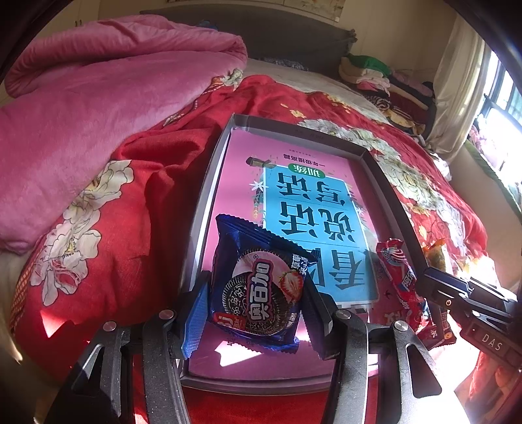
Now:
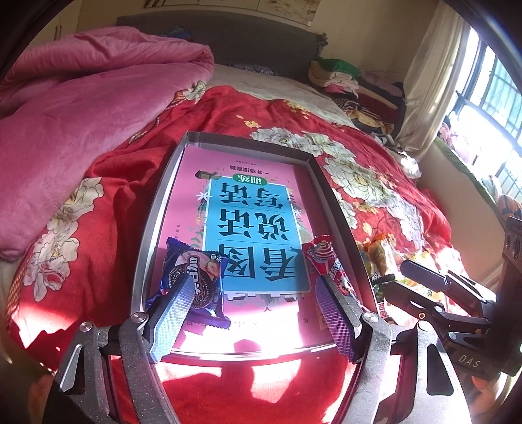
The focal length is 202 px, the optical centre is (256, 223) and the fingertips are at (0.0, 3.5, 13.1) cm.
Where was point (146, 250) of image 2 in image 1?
[194, 248]
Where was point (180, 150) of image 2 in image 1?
[227, 133]
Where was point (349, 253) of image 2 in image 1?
[413, 258]
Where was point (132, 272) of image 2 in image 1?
[176, 276]
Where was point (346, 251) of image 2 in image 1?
[410, 255]
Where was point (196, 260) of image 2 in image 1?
[267, 269]
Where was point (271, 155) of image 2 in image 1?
[325, 147]
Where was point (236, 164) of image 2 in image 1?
[290, 153]
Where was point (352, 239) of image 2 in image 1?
[417, 243]
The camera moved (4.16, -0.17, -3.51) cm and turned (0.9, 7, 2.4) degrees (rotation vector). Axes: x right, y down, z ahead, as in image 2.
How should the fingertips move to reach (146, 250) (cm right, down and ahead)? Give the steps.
Same point in image 1: (194, 248)
Lens distortion: too large to triangulate
Depth by eye ~ 16.4 cm
Right of the camera ~ -10.0 cm
Down from the camera ~ 2.4 cm
From the fingertips = (right, down, depth) - fingertips = (-10.0, 2.4, 16.4) - (0.0, 3.5, 13.1) = (-10.0, -1.1, 3.3) cm
Between the fingers? no
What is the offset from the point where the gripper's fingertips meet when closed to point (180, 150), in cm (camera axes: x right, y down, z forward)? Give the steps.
Same point in image 1: (227, 133)
Lens distortion: too large to triangulate
Depth by eye ~ 26.8 cm
Right of the camera ~ -11.3 cm
Down from the camera ~ -10.8 cm
From the fingertips = (right, down, depth) - fingertips = (-11.3, -10.8, 26.8) - (0.0, 3.5, 13.1) = (-11.3, -14.3, 13.7) cm
Between the fingers? no
